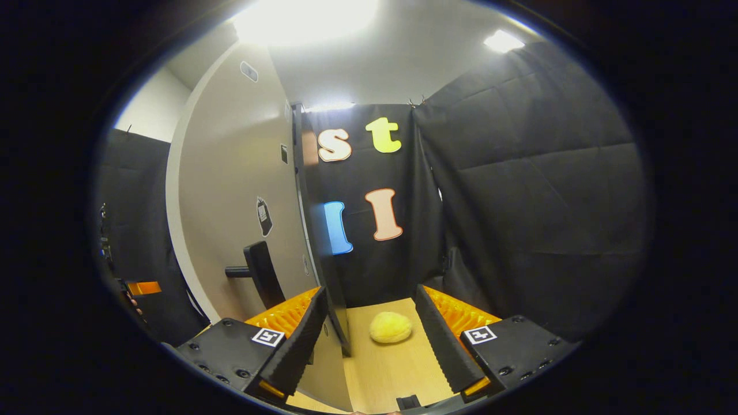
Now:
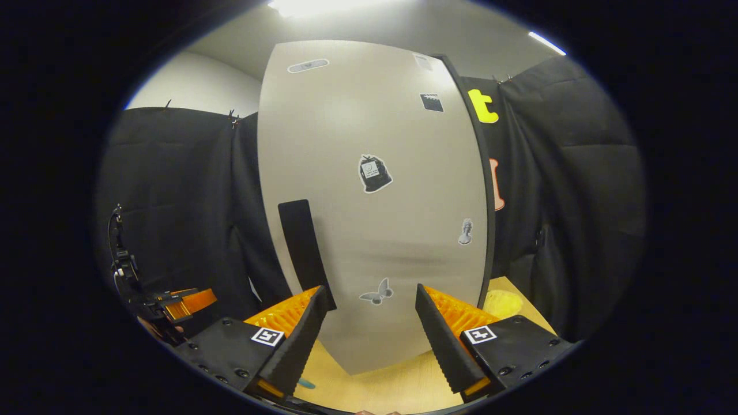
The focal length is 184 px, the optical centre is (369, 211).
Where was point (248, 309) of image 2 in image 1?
[189, 325]
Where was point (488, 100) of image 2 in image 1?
[393, 128]
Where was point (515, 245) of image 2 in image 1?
[420, 268]
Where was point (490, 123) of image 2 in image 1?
[390, 153]
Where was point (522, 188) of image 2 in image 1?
[423, 213]
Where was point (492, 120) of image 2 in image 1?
[393, 149]
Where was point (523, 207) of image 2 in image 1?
[426, 233]
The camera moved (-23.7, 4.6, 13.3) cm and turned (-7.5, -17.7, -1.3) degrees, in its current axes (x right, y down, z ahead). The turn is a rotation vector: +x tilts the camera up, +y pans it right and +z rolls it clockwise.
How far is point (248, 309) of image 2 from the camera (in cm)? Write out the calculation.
In image 1: (189, 325)
Lens distortion: too large to triangulate
Depth by eye ≈ 79.8 cm
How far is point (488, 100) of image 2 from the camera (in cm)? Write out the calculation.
In image 1: (393, 128)
Lens distortion: too large to triangulate
Depth by eye ≈ 75.2 cm
